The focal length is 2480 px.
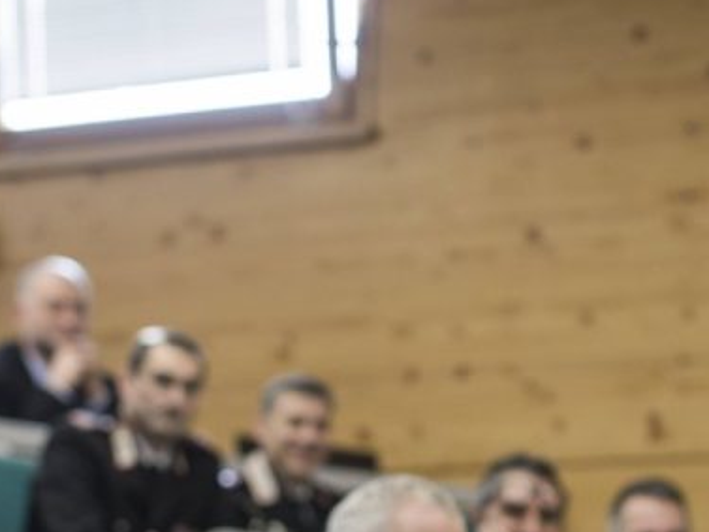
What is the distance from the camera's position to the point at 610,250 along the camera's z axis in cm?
740

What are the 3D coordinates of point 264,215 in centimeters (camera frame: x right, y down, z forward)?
(-29, -16, 794)

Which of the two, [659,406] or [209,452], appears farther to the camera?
[659,406]

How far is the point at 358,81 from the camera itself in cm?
788

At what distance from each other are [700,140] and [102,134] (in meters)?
2.07

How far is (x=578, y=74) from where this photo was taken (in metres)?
7.56

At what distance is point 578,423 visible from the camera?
24.0 ft

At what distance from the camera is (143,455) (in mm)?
5828

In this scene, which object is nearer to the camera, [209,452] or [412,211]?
[209,452]

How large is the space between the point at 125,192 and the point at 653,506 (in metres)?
3.00

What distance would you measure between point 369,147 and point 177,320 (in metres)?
0.84

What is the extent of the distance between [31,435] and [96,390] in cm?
88

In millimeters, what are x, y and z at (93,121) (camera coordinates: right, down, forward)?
(-863, -477, 8302)

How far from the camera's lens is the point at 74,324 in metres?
6.86

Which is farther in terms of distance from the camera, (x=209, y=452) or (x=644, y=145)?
(x=644, y=145)

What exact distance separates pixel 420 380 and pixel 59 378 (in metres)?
1.27

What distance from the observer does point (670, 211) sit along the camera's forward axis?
7.34m

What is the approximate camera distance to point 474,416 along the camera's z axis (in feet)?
24.5

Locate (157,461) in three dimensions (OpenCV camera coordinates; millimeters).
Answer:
(-464, 461, 5853)

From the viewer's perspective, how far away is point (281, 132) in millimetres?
7953

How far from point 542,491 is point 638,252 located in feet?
5.92
